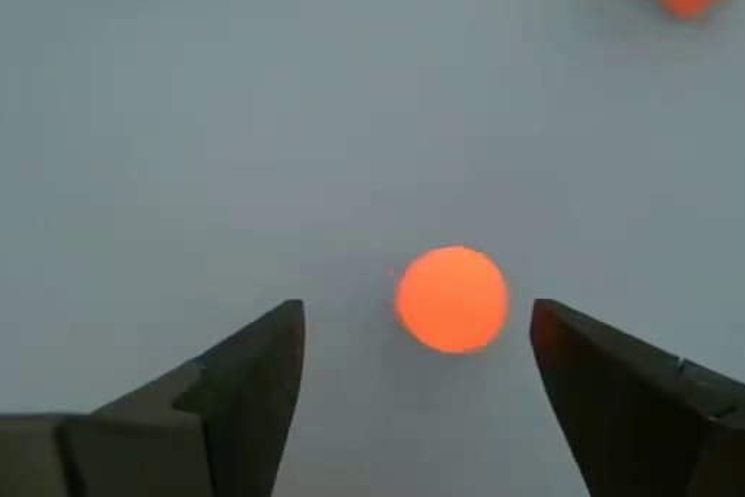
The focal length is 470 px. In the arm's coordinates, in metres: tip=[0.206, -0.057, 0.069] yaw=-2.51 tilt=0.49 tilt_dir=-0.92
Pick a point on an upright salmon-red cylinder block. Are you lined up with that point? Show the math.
Upright salmon-red cylinder block: pixel (451, 299)
Spot straight below the gripper: (412, 314)
Gap right in the image ≈ 0.010 m
Gap up in the image ≈ 0.004 m
Image right, in the arm's axes = (cos(yaw), sin(yaw)) = (cos(-2.51), sin(-2.51)) = (-0.807, -0.590)
Image up, in the arm's axes = (-sin(yaw), cos(yaw)) = (0.590, -0.807)
Move = gap right · image right + gap up · image up = 0.010 · (-0.807, -0.590) + 0.004 · (0.590, -0.807) = (-0.006, -0.009) m
Goal = tip + move = (0.206, -0.057) + (-0.006, -0.009) = (0.200, -0.066) m
Distance to move = √((-0.006)² + (-0.009)²) = 0.011 m
Lined up (within 0.02 m)? 0.011 < 0.02, so yes
